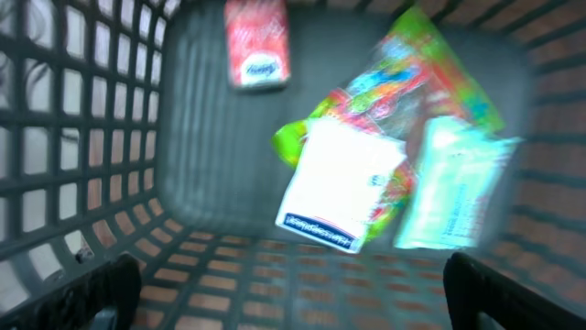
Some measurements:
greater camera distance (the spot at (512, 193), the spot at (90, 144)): spot at (512, 193)
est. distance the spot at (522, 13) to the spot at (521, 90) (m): 0.072
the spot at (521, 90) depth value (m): 0.285
